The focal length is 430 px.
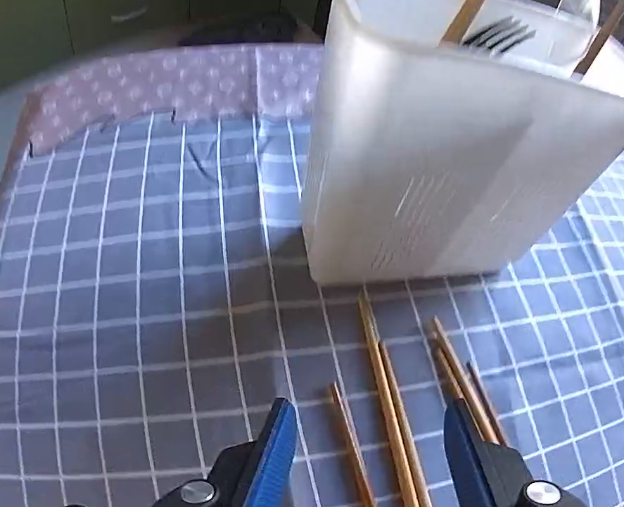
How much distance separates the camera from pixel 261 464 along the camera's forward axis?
0.083m

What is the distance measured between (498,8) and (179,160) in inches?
8.61

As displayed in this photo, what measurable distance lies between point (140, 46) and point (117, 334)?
5.425 feet

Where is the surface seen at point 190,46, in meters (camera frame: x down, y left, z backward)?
(-0.819, 0.493, -1.530)

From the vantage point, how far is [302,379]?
0.711 feet

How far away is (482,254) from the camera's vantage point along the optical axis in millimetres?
240

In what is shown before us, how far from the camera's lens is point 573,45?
17.0cm

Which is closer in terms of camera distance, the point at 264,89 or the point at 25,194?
the point at 25,194

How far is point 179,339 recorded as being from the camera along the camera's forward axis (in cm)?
22.1

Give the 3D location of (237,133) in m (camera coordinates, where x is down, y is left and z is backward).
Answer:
(-0.088, 0.056, -0.307)

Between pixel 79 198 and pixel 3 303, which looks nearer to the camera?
pixel 3 303

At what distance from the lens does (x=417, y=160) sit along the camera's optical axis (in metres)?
0.166

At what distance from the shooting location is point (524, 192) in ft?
0.611

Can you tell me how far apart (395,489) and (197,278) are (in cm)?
15.7

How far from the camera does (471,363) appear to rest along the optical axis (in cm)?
23.1

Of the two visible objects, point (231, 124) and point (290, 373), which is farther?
point (231, 124)

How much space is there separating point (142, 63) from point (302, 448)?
344 mm

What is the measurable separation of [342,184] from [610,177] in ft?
1.079

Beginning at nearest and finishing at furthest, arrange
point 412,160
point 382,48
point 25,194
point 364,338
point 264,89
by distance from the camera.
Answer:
point 382,48 < point 412,160 < point 364,338 < point 25,194 < point 264,89

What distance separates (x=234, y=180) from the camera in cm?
28.2

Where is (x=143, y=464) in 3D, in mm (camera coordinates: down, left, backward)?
(100, 86, -184)

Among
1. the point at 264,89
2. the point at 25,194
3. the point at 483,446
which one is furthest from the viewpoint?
the point at 264,89

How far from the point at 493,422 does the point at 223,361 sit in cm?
15.2
